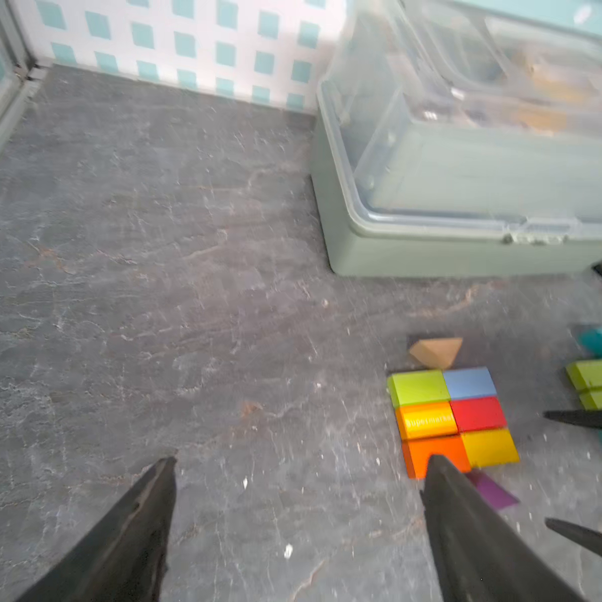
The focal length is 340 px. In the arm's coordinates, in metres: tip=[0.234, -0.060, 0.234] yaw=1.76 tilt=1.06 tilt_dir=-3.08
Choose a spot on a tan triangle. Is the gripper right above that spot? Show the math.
Tan triangle: at (435, 352)
Going straight down, the gripper lands at: (241, 511)
Offset right in the picture ≈ 0.202 m
Offset up in the picture ≈ 0.141 m
Picture right, in the arm's axes = (cos(yaw), sin(yaw)) = (cos(1.76), sin(1.76)) = (-0.188, 0.982)
Picture up, in the arm's axes = (-sin(yaw), cos(yaw)) = (-0.982, -0.188)
Move = offset right × picture right + offset up × picture up = 0.202 × (-0.188, 0.982) + 0.141 × (-0.982, -0.188) = (-0.176, 0.172) m
Target = tip + move = (0.234, -0.060) + (-0.176, 0.172) = (0.058, 0.112) m
Distance to move = √((-0.176)² + 0.172²) = 0.246 m
Lined up (within 0.02 m)? 0.246 ≥ 0.02, so no
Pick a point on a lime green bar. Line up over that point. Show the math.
Lime green bar: at (415, 387)
Going straight down, the gripper lands at: (241, 511)
Offset right in the picture ≈ 0.172 m
Offset up in the picture ≈ 0.104 m
Picture right, in the arm's axes = (cos(yaw), sin(yaw)) = (cos(1.76), sin(1.76)) = (-0.188, 0.982)
Picture up, in the arm's axes = (-sin(yaw), cos(yaw)) = (-0.982, -0.188)
Move = offset right × picture right + offset up × picture up = 0.172 × (-0.188, 0.982) + 0.104 × (-0.982, -0.188) = (-0.134, 0.149) m
Target = tip + move = (0.234, -0.060) + (-0.134, 0.149) = (0.100, 0.089) m
Distance to move = √((-0.134)² + 0.149²) = 0.200 m
Lined up before moving (within 0.02 m)? 0.200 ≥ 0.02, so no
